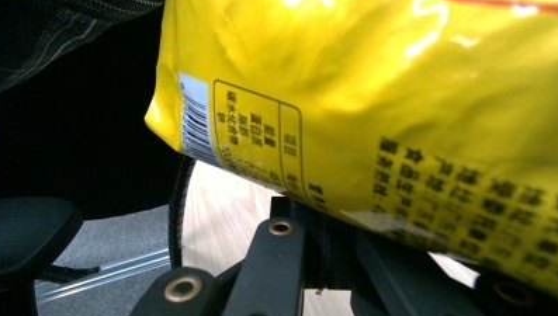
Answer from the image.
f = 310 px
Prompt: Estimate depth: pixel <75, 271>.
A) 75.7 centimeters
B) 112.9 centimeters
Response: B) 112.9 centimeters

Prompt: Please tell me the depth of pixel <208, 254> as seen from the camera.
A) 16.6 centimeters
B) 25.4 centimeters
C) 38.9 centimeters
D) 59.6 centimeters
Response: B) 25.4 centimeters

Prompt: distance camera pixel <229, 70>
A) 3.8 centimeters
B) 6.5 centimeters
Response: B) 6.5 centimeters

